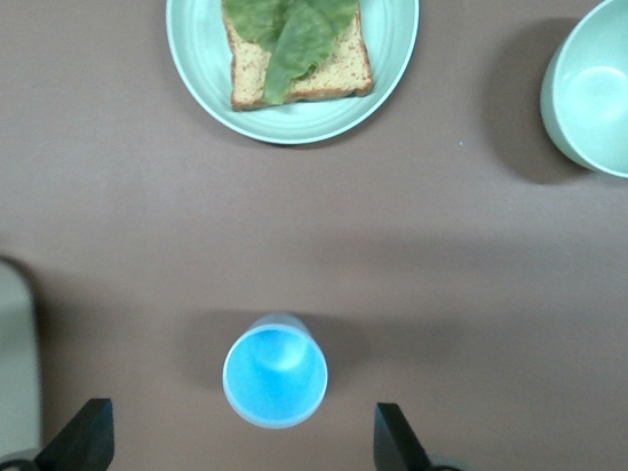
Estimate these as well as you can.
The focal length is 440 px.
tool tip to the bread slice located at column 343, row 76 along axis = 20.8 cm
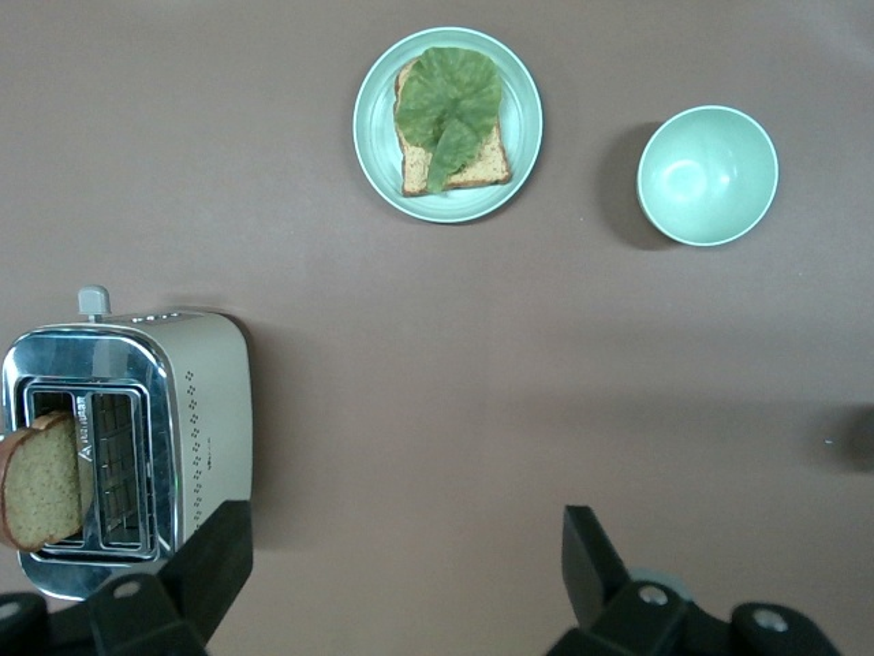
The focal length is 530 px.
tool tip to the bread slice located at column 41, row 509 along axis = 26.3 cm
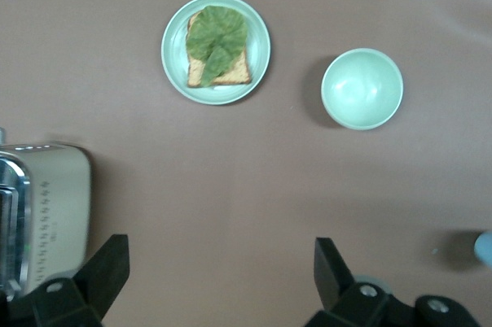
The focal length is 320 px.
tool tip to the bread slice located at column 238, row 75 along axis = 42.4 cm
